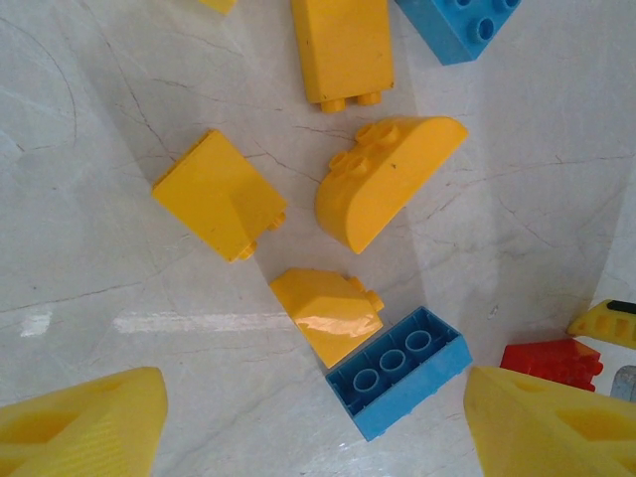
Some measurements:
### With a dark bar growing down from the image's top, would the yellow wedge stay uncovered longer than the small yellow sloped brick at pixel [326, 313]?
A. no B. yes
A

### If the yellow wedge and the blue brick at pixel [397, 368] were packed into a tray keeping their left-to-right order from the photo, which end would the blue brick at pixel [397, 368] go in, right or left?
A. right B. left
A

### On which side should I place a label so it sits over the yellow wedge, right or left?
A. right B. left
B

